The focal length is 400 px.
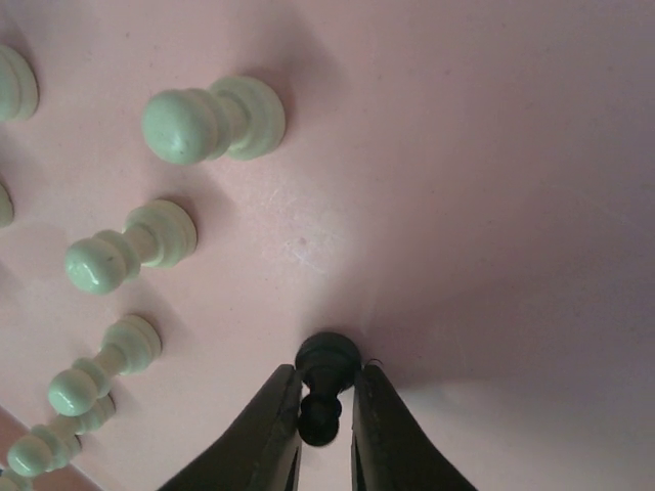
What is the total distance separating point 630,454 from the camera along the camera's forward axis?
0.083 metres

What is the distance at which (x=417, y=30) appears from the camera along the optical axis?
0.068m

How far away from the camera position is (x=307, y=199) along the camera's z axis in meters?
0.085

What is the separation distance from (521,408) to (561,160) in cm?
5.4

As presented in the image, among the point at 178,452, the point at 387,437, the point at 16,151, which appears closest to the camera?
the point at 387,437

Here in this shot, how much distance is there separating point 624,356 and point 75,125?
0.130m

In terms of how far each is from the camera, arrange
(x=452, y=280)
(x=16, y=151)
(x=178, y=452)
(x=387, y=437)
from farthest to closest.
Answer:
(x=178, y=452) → (x=16, y=151) → (x=452, y=280) → (x=387, y=437)

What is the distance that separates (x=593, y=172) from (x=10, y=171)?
0.138 m

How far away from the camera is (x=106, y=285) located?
0.077 m

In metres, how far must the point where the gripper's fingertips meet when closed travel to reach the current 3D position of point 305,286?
0.025

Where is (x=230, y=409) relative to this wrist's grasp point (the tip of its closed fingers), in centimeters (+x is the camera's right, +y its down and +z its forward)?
(-3.0, 1.4, 2.1)

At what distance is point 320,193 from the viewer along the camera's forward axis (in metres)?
0.084

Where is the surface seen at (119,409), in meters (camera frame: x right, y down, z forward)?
(-0.071, 0.056, 0.135)

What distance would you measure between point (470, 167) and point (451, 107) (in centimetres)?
1.1

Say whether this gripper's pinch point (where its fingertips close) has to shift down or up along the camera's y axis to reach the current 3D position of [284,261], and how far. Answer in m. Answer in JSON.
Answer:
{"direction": "up", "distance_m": 0.030}

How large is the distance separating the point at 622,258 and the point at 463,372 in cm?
3.9

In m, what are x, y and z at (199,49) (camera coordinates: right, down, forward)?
(-0.026, -0.039, 0.080)

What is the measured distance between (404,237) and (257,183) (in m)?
0.034

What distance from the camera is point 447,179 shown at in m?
0.075

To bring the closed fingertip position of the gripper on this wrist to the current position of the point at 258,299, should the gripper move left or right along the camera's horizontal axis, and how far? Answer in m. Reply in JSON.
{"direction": "left", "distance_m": 0.018}

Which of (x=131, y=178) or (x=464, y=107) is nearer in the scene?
(x=464, y=107)

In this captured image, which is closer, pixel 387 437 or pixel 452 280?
pixel 387 437

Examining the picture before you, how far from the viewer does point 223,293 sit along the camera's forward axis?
10.1cm

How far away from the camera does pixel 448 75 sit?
0.068m

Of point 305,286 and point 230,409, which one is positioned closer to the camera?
point 305,286

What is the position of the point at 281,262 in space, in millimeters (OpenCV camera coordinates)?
(-11, 4, 93)

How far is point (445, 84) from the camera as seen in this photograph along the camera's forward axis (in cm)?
6.9
